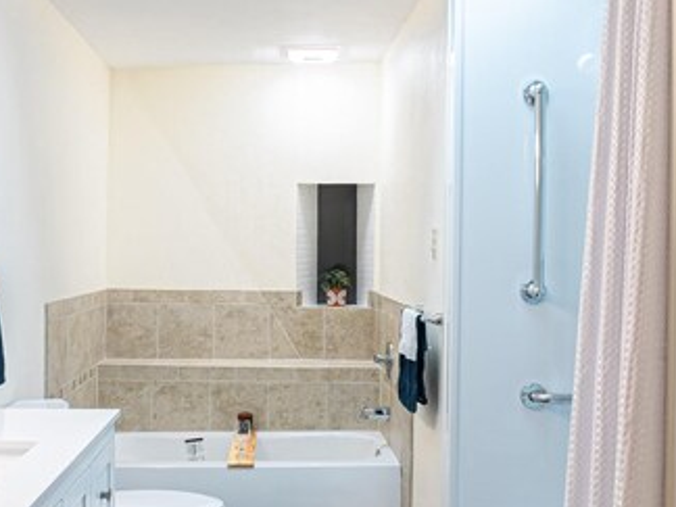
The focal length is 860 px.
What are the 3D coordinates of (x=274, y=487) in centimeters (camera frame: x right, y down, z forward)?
(-30, 109, 398)

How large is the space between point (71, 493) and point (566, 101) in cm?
195

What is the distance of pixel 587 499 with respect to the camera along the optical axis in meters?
1.33

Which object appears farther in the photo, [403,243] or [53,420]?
[403,243]

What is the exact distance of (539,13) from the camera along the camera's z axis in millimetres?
2858

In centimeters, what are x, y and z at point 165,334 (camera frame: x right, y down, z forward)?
(-97, 46, 480)

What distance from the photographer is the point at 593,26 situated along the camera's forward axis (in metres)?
2.87

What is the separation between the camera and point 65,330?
3810 mm

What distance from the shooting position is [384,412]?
432 cm

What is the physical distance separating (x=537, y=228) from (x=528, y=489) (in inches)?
33.3

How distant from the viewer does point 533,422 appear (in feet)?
9.33

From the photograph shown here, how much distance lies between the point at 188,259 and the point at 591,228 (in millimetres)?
3723

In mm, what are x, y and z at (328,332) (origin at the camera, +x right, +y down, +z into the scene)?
(-57, 445, 4824)

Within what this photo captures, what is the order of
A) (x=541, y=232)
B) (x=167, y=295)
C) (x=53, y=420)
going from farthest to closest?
1. (x=167, y=295)
2. (x=541, y=232)
3. (x=53, y=420)

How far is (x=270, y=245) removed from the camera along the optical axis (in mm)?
4864

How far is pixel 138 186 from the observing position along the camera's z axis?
4840 mm

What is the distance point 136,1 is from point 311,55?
1215 mm

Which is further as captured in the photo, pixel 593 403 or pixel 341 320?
pixel 341 320

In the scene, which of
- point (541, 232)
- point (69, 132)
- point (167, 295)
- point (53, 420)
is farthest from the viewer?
point (167, 295)

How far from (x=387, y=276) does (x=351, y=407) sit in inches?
30.0

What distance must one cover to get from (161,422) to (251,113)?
179cm

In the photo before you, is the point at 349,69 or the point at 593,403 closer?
the point at 593,403

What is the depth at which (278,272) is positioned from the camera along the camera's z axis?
16.0 feet
